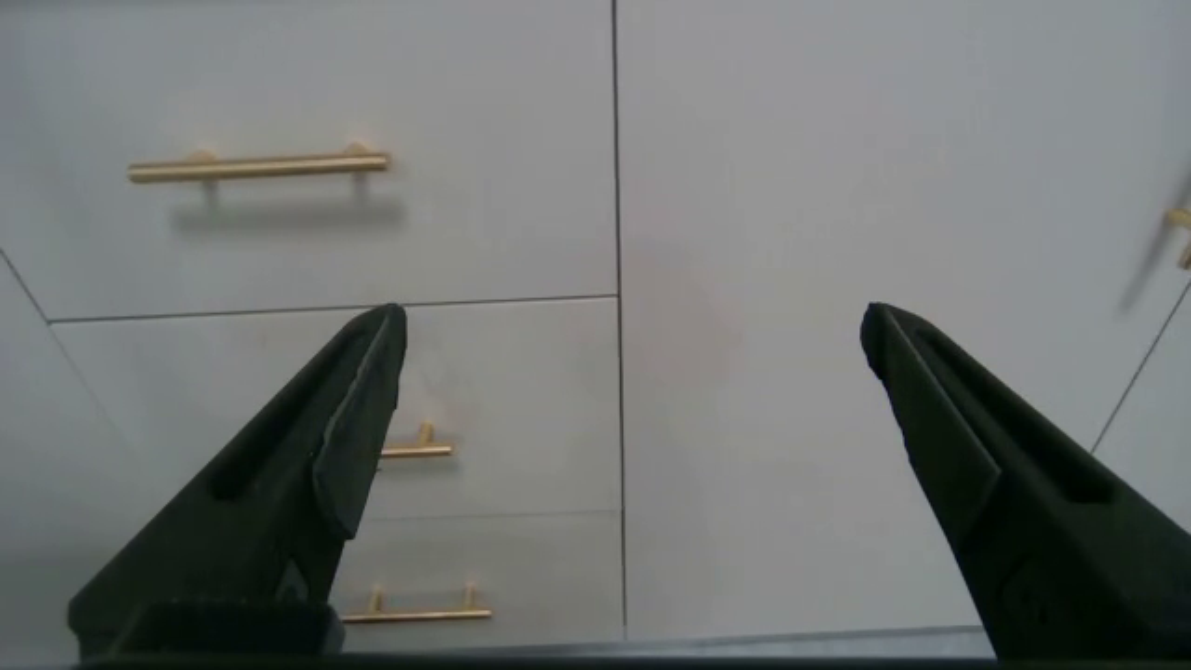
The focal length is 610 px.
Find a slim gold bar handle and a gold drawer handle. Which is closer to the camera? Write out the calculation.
Slim gold bar handle: pixel (428, 447), depth ≈ 46.8 cm
Gold drawer handle: pixel (200, 168), depth ≈ 32.7 cm
Depths: 32.7 < 46.8
Closer: gold drawer handle
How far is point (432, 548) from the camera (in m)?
0.567
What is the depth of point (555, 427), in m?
0.484
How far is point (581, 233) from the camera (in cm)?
39.0
